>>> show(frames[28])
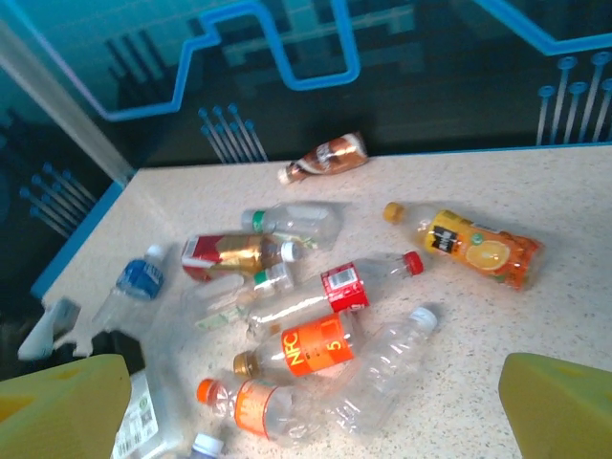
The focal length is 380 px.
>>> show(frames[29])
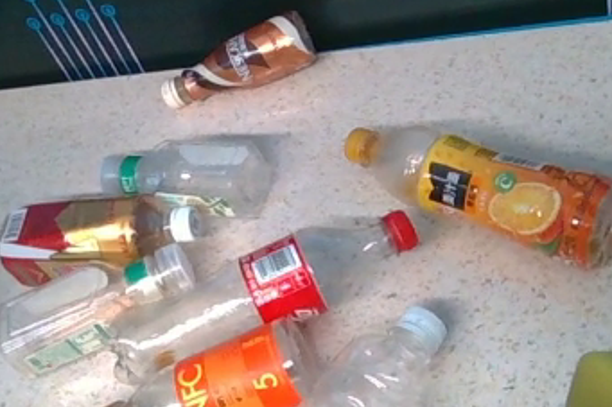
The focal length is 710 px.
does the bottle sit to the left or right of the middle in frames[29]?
right
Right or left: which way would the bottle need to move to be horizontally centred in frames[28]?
left
